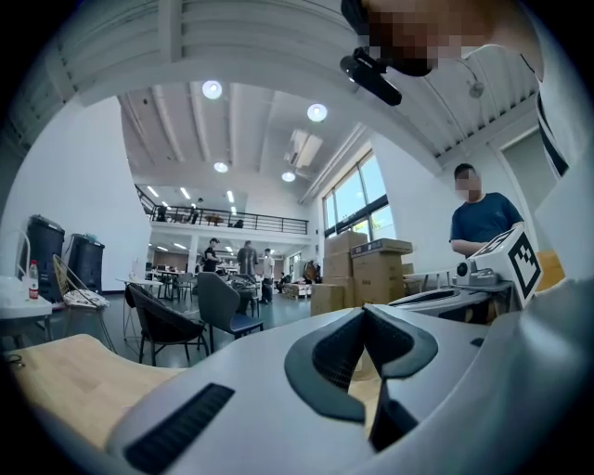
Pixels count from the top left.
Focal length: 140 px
Q1. Roughly how far is the point at column 286, row 195 from the point at column 428, row 230 in the actual scene?
A1. Roughly 5.95 m

Q2. Roughly how far is the point at column 336, row 224 from the point at column 270, row 191 in the actual scene?
A2. Roughly 3.54 m

Q3. Roughly how far is the point at column 389, row 121 from the point at column 211, row 120 in the actual scene?
A3. Roughly 5.74 m

Q4. Of the two, the point at column 389, row 121 and the point at column 349, row 270, which is closest to the camera?
A4. The point at column 389, row 121

Q5. Please verify whether the lens is less than 9 m from the point at column 211, row 120. Answer yes or no.
A5. Yes

Q6. The point at column 270, row 191 is how far from the camera?
A6. Roughly 6.50 m

Q7. How far into the scene is the point at column 428, row 230, counting from the camera?
A7. Roughly 1.92 m

Q8. Who's farther from the camera here, the point at column 336, row 224 or the point at column 286, row 195?
A8. The point at column 286, row 195

